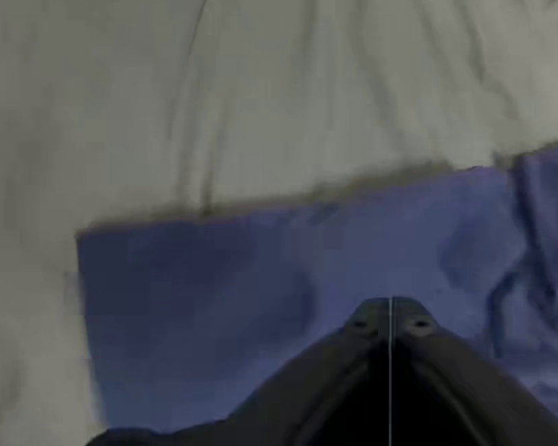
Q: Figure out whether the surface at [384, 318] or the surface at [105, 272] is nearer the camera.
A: the surface at [384, 318]
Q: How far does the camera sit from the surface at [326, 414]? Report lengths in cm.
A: 7cm
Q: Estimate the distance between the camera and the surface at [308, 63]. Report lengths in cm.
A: 22cm
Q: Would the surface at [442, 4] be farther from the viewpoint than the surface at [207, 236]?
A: yes
